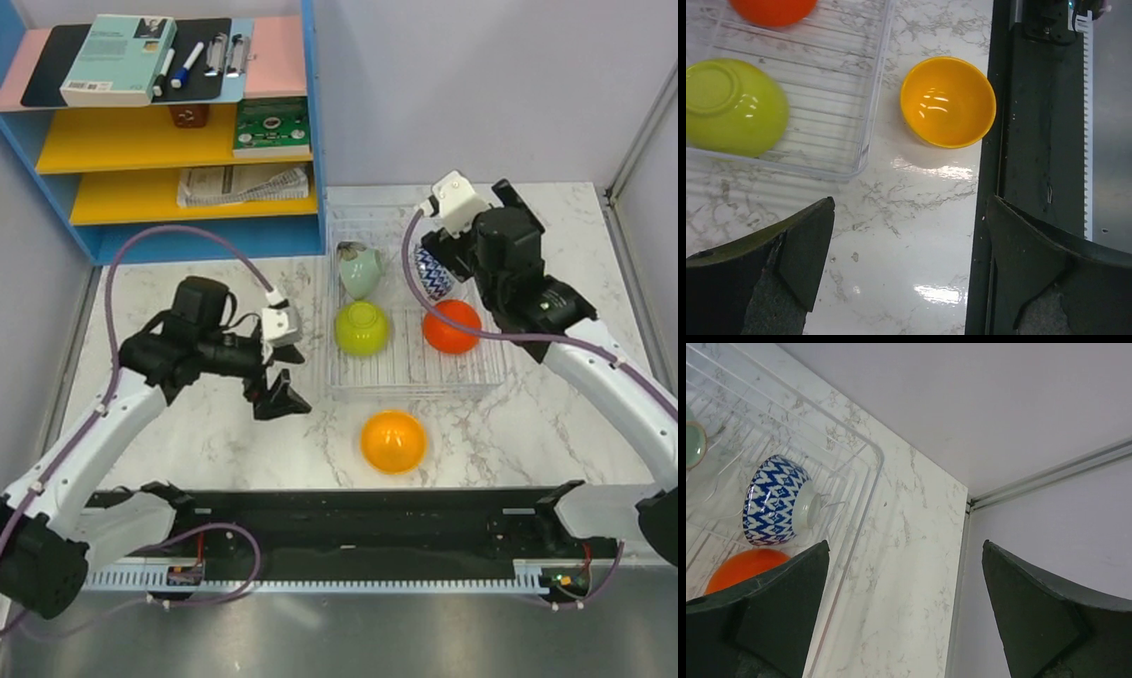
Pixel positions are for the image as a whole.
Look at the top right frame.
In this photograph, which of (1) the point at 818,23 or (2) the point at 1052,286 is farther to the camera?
(1) the point at 818,23

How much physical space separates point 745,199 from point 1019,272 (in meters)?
0.31

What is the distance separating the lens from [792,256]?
97 mm

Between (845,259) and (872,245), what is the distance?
3.5 cm

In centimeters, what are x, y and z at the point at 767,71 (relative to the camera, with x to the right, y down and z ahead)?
(-18.5, -12.4, 34.5)

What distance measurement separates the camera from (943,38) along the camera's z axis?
1.280 feet

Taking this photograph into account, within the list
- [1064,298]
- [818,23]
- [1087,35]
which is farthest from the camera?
[1087,35]

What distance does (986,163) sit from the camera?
36.6 cm

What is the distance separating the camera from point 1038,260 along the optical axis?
0.283 ft

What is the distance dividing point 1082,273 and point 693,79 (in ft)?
1.06

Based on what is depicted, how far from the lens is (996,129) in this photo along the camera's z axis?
37.8cm

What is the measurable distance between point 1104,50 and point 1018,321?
0.48 metres

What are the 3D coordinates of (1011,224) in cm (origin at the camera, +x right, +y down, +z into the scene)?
(4.0, 2.3, 10.9)

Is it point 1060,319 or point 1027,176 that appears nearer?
point 1060,319

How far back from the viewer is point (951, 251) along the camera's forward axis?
0.33m

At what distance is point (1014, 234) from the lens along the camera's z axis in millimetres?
107

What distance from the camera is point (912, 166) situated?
13.64 inches

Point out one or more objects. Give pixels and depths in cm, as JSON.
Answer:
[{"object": "black rail", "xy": [1035, 139], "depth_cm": 37.4}, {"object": "lime green bowl", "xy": [731, 104], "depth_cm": 25.2}, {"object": "table", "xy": [895, 230], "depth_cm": 32.8}, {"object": "orange bowl", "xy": [947, 101], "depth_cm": 35.0}]
